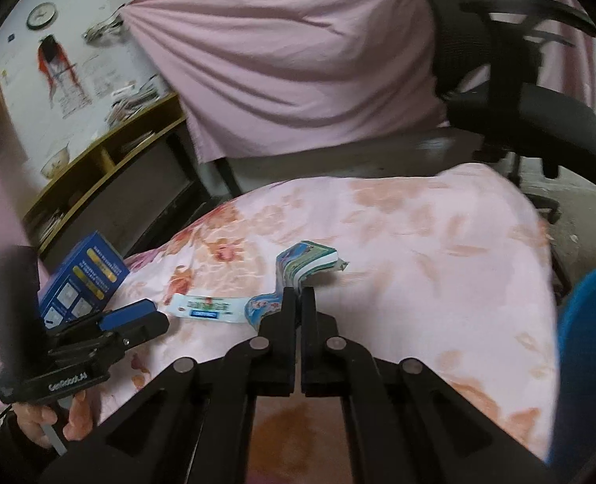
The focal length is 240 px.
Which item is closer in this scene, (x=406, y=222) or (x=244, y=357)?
(x=244, y=357)

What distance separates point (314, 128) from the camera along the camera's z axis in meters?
0.86

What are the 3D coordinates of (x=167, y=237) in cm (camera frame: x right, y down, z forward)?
(-76.2, -2.5, 127.0)

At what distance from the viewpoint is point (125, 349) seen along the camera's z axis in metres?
0.12

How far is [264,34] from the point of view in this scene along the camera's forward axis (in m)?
0.62

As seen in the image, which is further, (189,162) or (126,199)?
(189,162)

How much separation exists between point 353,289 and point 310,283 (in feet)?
0.10

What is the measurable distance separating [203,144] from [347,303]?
115.3 centimetres

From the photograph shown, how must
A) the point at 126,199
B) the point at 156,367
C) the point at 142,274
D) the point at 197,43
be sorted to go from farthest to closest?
the point at 126,199, the point at 197,43, the point at 142,274, the point at 156,367

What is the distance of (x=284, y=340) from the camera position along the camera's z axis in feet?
0.28

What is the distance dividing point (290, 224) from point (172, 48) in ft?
3.64

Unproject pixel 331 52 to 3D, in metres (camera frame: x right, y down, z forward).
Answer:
(0.113, -0.630, 0.620)

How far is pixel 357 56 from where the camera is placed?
0.60m

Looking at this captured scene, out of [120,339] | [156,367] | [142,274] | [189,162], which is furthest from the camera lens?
[189,162]

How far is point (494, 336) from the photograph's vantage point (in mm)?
85

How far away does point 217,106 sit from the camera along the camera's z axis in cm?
88.2

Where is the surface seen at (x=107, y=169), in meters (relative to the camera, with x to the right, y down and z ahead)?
(-0.729, -0.273, 0.687)

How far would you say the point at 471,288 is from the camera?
107 mm

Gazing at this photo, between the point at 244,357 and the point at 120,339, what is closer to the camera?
the point at 244,357

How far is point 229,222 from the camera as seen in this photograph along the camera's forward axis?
232 mm

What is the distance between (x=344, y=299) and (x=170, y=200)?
1.45 m

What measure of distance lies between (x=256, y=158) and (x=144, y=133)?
1.911ft

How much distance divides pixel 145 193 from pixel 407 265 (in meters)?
1.41
